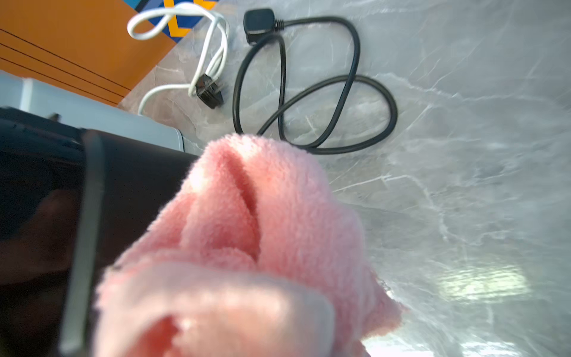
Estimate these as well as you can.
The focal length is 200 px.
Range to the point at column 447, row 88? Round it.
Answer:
0.19 meters from the camera.
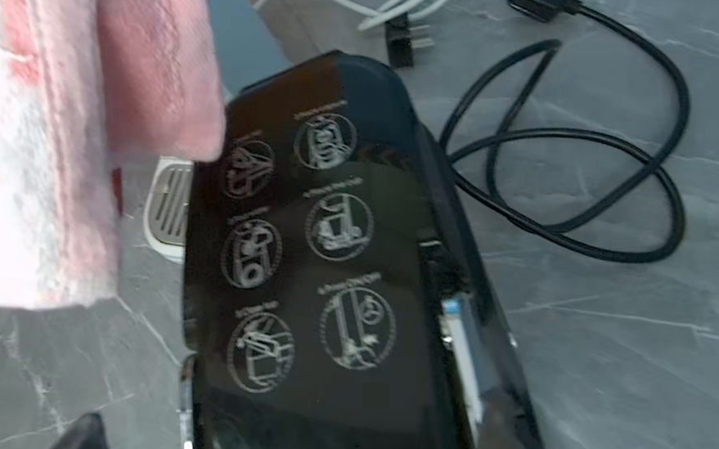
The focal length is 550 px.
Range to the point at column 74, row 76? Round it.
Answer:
0.13 meters from the camera.
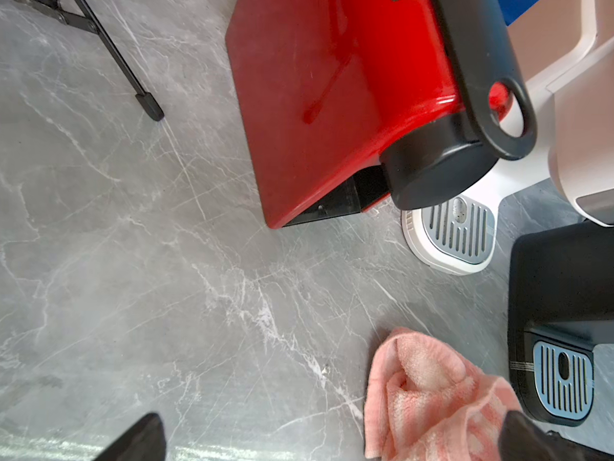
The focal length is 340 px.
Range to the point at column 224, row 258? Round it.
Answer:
0.29 meters from the camera.
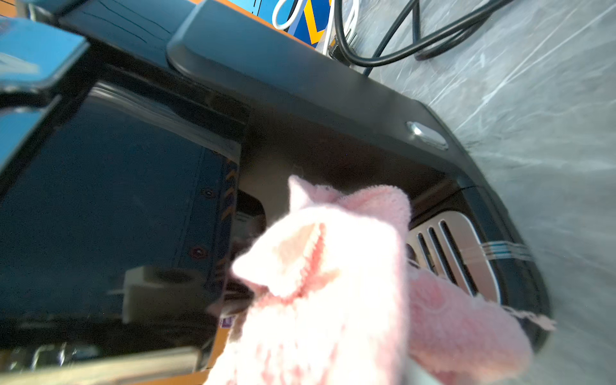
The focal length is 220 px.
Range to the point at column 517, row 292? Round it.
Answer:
0.11 meters from the camera.
